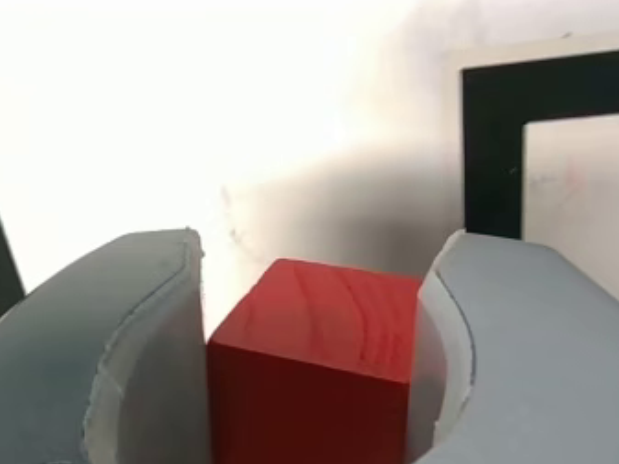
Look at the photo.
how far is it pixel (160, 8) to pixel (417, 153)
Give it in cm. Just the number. 9.2
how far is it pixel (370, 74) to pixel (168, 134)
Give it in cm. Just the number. 6.9
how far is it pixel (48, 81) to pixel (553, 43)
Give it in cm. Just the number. 15.8
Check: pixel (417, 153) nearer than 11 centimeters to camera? no
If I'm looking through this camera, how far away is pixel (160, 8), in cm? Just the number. 22.7
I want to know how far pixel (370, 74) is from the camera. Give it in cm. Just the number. 22.8
